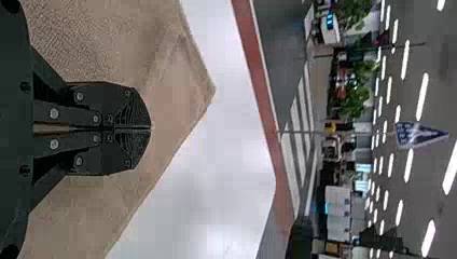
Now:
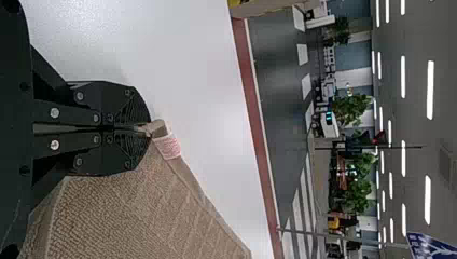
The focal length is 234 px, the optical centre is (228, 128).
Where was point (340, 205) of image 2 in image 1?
[337, 113]
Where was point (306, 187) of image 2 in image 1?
[305, 96]
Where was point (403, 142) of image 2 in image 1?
[407, 43]
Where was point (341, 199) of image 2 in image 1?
[339, 107]
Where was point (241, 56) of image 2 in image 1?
out of view
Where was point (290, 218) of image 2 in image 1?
[288, 121]
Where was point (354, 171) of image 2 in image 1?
[353, 80]
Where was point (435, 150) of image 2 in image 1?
[440, 45]
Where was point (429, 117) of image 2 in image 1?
[440, 8]
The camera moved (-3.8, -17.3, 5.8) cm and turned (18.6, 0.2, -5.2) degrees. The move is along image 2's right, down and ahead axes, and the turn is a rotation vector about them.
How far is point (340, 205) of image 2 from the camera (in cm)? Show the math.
Match in image 1: (337, 113)
Lens distortion: small
With the camera's turn undone = (337, 113) rotated by (-18.6, -0.2, 5.2) degrees = (338, 201)
Parallax in y = 201 − 205 = -4 px, too small to triangulate
Depth by eye ≈ 935.4 cm
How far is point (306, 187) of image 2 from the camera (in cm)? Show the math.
Match in image 1: (305, 96)
Lens distortion: small
With the camera's turn undone = (305, 96) rotated by (-18.6, -0.2, 5.2) degrees = (304, 180)
Parallax in y = 180 − 187 = -7 px, too small to triangulate
Depth by eye ≈ 562.3 cm
